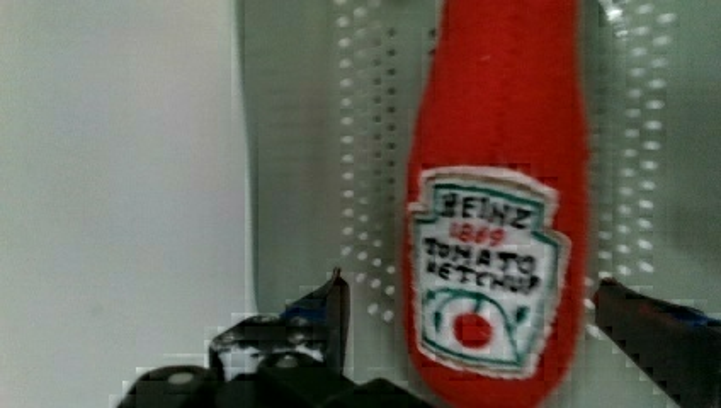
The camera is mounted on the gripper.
Input: Give me the range from the camera to the spot at pixel (259, 72). In mm, please.
Output: 210
Input: What's the range from the camera to the spot at pixel (26, 199)? In mm, please.
Output: 205
Input: Does the gap between the lens and the spot at pixel (395, 164) exceed 500 mm?
Output: No.
Input: Checking: how far is the spot at pixel (141, 322) from my camera right now? In mm, please.
Output: 205
